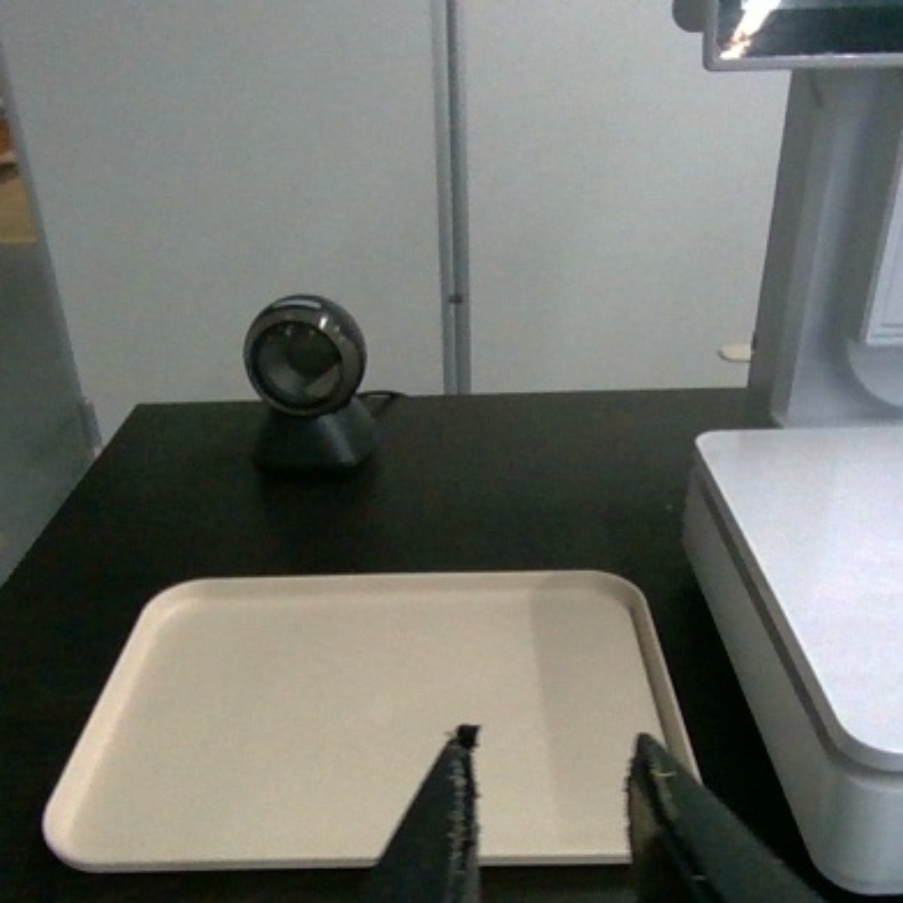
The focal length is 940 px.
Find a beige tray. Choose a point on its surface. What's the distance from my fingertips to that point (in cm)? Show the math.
Where the fingertips would meet: pixel (545, 757), depth ≈ 10.0 cm
Beige tray: pixel (271, 721), depth ≈ 48.7 cm
Forward = object depth − fingertip depth = 48.7 − 10.0 = 38.7 cm
Right of the fingertips ≈ -10.9 cm
Down from the fingertips ≈ 6.9 cm
Total distance = √(forward² + right² + down²) = √(38.7² + (-10.9)² + 6.9²) = 40.8 cm
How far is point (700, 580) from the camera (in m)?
0.549
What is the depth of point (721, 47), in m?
0.483
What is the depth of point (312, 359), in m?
0.693
